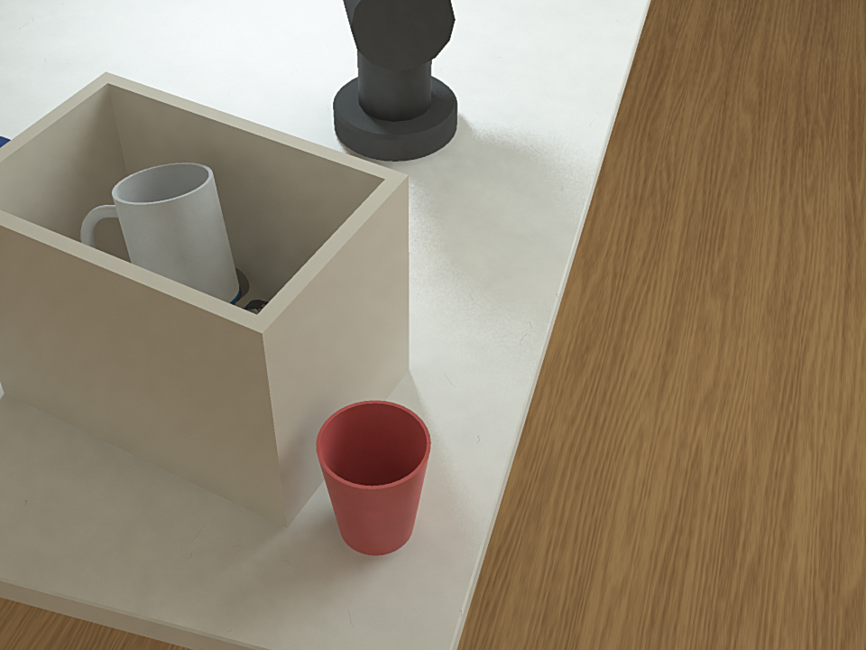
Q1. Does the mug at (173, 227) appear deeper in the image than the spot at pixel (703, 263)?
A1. nope

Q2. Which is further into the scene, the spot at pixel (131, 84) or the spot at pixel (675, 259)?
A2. The spot at pixel (675, 259) is further.

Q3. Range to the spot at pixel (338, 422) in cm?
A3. 89 cm or so.

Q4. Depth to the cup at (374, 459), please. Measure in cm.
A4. Roughly 93 cm.

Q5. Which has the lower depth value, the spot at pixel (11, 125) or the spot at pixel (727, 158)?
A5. Looks like the spot at pixel (11, 125).

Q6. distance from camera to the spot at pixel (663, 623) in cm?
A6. Roughly 170 cm from the viewpoint.

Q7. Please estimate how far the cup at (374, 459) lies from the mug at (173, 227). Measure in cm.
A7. It's about 24 cm.

